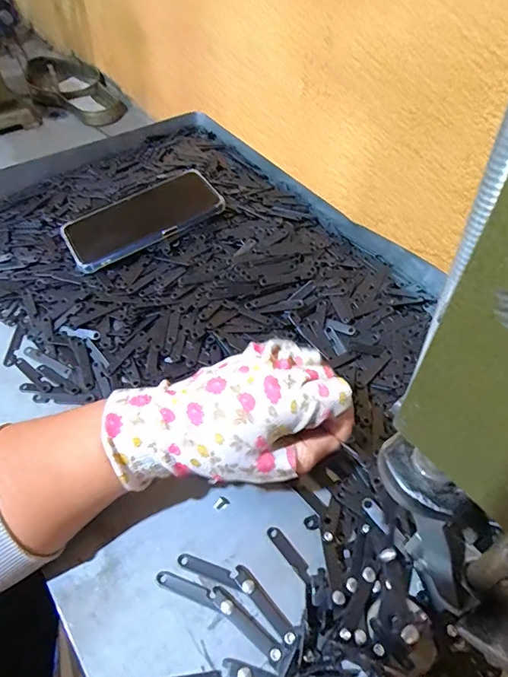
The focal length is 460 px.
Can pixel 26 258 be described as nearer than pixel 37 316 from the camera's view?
No

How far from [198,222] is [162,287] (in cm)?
9.0

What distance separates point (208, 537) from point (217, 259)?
265mm

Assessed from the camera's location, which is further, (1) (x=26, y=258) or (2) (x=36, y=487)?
(1) (x=26, y=258)

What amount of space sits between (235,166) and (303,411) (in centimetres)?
39.9

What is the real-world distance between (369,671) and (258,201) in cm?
44.1

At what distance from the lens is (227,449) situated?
0.870 feet

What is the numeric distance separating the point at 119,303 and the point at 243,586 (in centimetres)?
26.8

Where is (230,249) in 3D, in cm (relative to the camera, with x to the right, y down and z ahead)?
(-2.4, -9.2, 47.6)

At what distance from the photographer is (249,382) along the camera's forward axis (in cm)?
27.1

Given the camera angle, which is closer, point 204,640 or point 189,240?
point 204,640

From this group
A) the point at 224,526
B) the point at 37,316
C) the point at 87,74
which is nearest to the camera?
the point at 224,526

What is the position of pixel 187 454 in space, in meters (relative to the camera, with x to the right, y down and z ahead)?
(-0.039, 0.068, 0.271)

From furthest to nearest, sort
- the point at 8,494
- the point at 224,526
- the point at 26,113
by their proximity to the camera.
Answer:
the point at 26,113
the point at 224,526
the point at 8,494

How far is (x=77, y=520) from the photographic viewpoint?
0.28 m

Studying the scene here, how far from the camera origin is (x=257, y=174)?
0.56 metres

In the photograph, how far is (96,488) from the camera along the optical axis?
275mm

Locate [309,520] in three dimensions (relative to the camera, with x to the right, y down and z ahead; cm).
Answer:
(3.8, 12.5, 31.7)

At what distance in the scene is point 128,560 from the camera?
0.988 feet

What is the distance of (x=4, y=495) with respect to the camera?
0.854 feet

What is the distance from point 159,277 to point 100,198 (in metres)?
0.15

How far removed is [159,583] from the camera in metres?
0.29

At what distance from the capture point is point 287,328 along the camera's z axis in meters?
0.42
